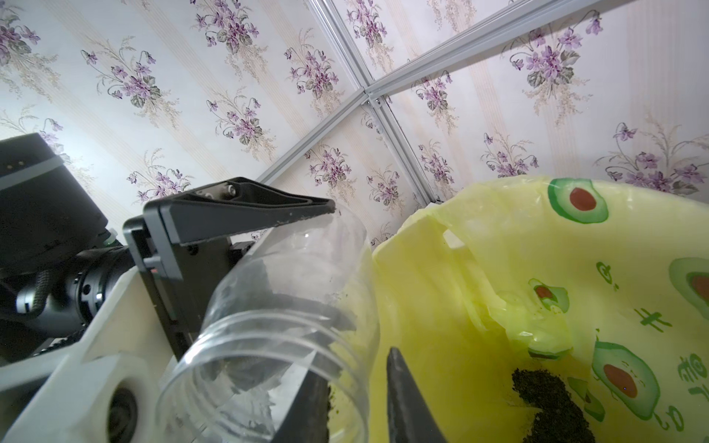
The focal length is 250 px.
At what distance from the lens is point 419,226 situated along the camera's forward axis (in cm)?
27.0

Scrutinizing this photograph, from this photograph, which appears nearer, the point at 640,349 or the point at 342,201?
the point at 640,349

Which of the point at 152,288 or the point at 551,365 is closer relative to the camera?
the point at 152,288

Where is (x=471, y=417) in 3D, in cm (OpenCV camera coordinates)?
(13.1, 21.2, 28.6)

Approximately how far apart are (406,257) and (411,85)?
0.474 metres

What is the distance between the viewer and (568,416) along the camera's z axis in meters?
0.296

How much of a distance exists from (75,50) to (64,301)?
24.44 inches

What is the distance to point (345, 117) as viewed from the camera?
0.710 m

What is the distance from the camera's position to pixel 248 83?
23.89 inches

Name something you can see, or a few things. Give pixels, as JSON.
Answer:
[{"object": "open jar", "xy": [269, 345]}]

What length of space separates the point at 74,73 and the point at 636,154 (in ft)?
3.217

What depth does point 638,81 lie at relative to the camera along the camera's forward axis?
0.305m

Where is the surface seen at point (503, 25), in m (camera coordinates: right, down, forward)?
(0.210, -0.261, 0.357)

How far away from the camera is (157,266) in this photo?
0.410 feet

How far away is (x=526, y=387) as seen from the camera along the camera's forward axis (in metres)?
0.330

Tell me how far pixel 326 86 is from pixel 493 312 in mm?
632

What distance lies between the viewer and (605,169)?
0.391 meters

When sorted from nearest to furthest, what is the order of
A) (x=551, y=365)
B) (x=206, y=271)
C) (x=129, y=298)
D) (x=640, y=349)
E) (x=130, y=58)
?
1. (x=129, y=298)
2. (x=206, y=271)
3. (x=640, y=349)
4. (x=551, y=365)
5. (x=130, y=58)
